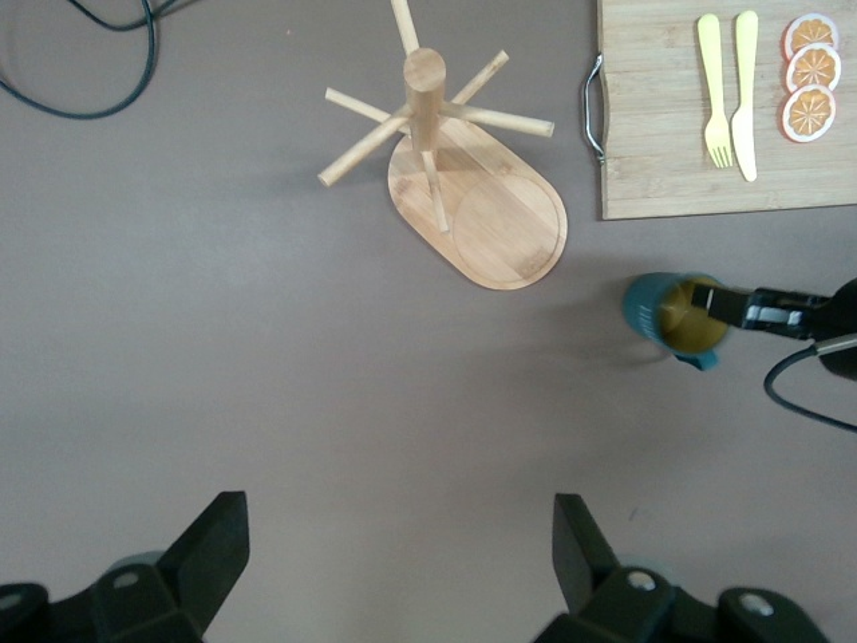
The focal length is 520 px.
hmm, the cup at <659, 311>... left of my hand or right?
right
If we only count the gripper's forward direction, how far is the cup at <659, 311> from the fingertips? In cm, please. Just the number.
36.1
